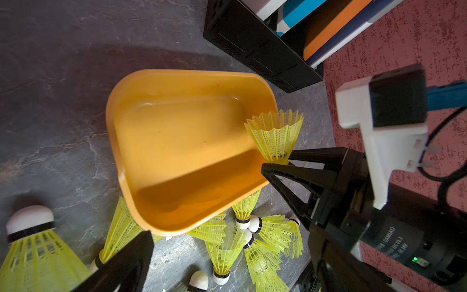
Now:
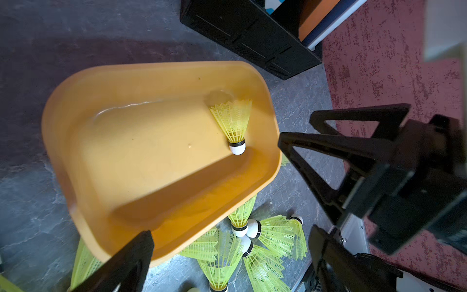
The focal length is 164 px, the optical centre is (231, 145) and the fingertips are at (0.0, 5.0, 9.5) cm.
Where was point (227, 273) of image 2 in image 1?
[231, 257]
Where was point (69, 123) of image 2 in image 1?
[119, 111]
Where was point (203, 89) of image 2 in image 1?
[219, 95]
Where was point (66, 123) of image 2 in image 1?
[118, 110]
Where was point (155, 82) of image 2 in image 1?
[183, 85]
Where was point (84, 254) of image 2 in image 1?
[119, 221]
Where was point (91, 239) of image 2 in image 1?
[132, 205]
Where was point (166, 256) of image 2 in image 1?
[182, 231]
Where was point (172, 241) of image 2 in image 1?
[186, 221]
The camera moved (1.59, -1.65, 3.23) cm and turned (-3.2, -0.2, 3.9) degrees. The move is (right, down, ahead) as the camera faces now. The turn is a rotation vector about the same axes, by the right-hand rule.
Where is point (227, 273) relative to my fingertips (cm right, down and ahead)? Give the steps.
In image 1: (231, 257)
Lens distortion: small
With the camera's turn undone = (231, 257) rotated by (3.2, 0.2, -3.9) degrees = (239, 244)
Parallax in y = 244 - 273 = -29 px
Pixels from centre = 244 - 145 = 99 px
Depth = (focal length * move down - pixels from centre * move ahead) / parallax = (164 * (-1.65) - 99 * 3.23) / (-29) = (-270.6 - 319.77) / (-29) = -590.37 / (-29) = 20.4 cm
Right of the camera: about -0.5 cm
Down from the camera: about 15.0 cm
From the fingertips = (right, down, depth) - fingertips = (-0.5, 15.0, 20.4) - (0.0, 5.0, 9.5) = (-0.5, 10.0, 10.9) cm
Would the fingertips close on that exact spot? no
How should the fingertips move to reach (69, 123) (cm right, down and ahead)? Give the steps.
In image 1: (119, 111)
Lens distortion: small
With the camera's turn undone = (119, 111) rotated by (3.2, 0.2, -3.9) degrees = (116, 109)
Parallax in x = 116 - 69 = 47 px
Pixels from centre = 116 - 231 = -115 px
Depth = (focal length * move right - pixels from centre * move ahead) / parallax = (164 * 1.59 - (-115) * 3.23) / 47 = (260.76 - (-371.45)) / 47 = 632.21 / 47 = 13.5 cm
Right of the camera = (x - centre x) * depth / focal length = (69 - 231) * 13.5 / 164 = -13.3 cm
Down from the camera = (y - centre y) * depth / focal length = (123 - 145) * 13.5 / 164 = -1.8 cm
From the fingertips = (right, down, depth) - fingertips = (-13.3, -1.8, 13.5) - (0.0, 5.0, 9.5) = (-13.3, -6.8, 4.0) cm
Would the fingertips close on that exact spot? no
